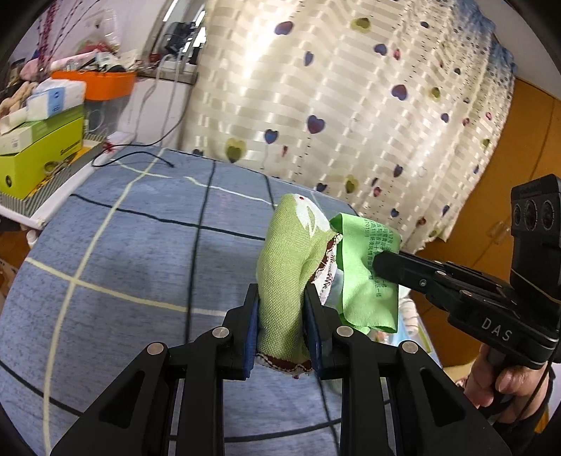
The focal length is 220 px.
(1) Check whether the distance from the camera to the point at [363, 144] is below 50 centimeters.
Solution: no
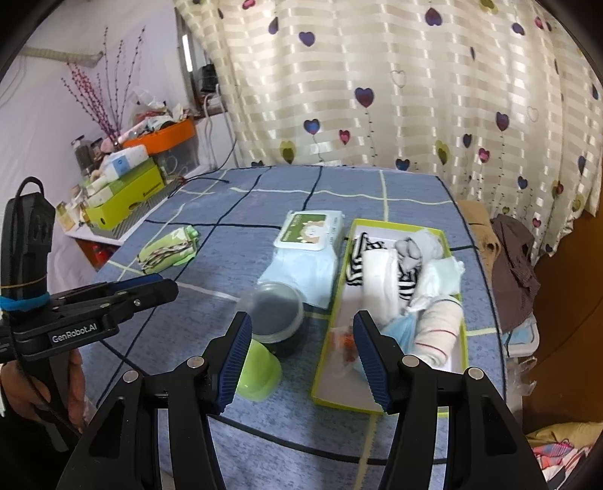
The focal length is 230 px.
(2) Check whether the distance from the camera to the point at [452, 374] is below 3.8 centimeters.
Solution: no
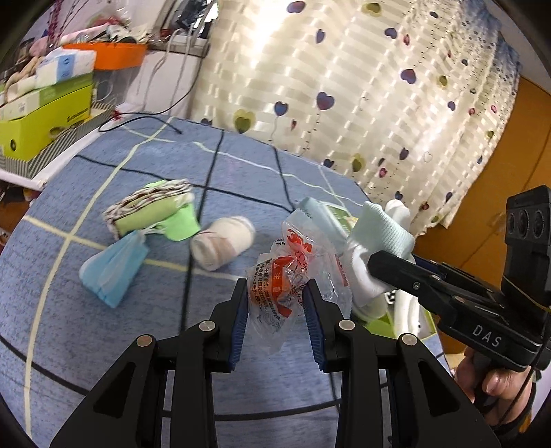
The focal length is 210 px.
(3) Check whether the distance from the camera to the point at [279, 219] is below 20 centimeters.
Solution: no
